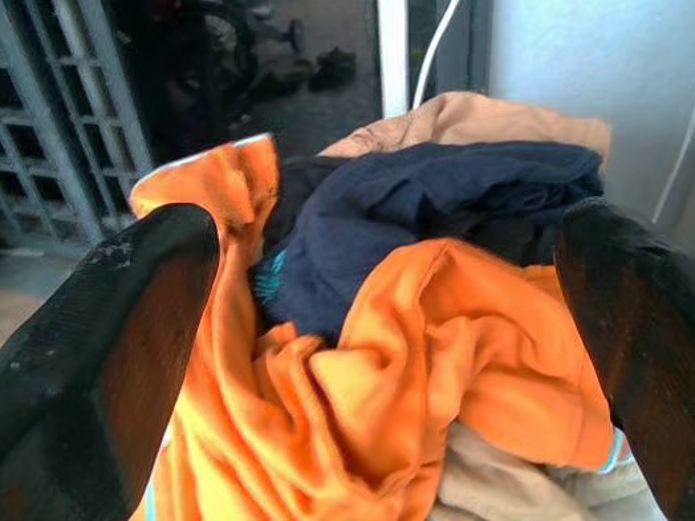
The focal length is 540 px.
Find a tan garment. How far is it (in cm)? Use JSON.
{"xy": [454, 117], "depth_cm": 50.6}
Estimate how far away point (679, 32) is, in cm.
71.2
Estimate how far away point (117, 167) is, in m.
1.106
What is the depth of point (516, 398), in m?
0.225
